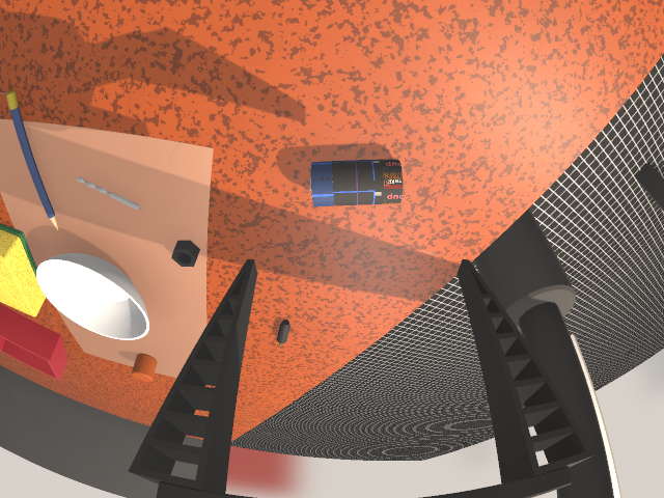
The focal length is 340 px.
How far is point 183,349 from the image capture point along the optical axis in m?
0.372

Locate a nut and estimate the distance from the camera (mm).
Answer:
(184, 257), 247 mm

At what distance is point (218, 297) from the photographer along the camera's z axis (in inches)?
11.50

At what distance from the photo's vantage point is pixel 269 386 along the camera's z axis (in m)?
0.450

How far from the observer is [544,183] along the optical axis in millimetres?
201

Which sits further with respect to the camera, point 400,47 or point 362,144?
point 362,144

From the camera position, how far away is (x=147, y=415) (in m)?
0.659

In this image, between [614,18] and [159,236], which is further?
[159,236]

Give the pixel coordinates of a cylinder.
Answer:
(144,367)

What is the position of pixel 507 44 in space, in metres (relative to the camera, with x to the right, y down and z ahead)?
(0.093, -0.108, 0.137)

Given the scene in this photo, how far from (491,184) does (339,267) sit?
129 millimetres

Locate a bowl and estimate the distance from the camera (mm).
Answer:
(93,295), 288 mm

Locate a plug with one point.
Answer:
(283, 332)

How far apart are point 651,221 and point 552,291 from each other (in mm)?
1484

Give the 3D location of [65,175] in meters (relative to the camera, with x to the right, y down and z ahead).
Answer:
(-0.198, -0.054, 0.191)

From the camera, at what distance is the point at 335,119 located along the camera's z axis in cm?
17.5

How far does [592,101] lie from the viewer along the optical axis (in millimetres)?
152

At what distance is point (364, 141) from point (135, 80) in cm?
13.8

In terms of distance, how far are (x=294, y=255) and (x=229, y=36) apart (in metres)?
0.160

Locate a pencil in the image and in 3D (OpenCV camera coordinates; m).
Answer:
(29,155), at (-0.222, -0.069, 0.168)

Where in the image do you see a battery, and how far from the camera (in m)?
(356,183), 0.177 m

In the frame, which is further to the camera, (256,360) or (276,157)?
(256,360)

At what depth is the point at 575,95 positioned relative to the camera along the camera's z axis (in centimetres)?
15.2
